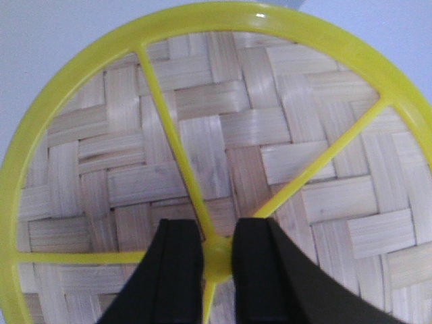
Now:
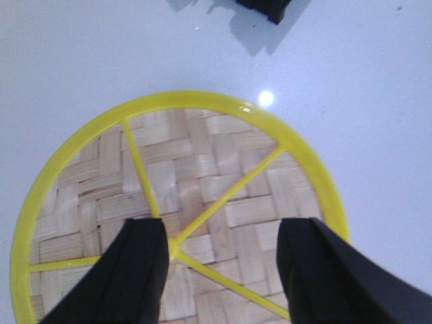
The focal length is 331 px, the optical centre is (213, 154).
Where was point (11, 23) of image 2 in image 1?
out of view
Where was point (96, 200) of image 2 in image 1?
[107, 170]
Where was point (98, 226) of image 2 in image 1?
[112, 209]
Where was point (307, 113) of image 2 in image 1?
hidden
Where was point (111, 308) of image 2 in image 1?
on the gripper
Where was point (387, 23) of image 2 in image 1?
out of view
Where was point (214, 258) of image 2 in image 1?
hidden
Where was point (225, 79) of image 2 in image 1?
hidden
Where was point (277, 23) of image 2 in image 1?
out of view
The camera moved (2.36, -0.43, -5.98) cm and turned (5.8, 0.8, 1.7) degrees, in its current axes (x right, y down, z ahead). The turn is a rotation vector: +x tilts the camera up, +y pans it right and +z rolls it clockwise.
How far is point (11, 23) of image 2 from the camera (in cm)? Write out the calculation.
In image 1: out of view, so can't triangulate
Depth by eye: about 43.7 cm
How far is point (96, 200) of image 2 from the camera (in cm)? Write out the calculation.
In image 1: (107, 170)
Lens distortion: small
Corrected for the turn = (107, 170) rotated by (-5.8, -0.8, -1.7) degrees = (102, 207)
Parallax in y = 207 - 200 = 7 px, too small to triangulate
Depth by eye: about 20.9 cm
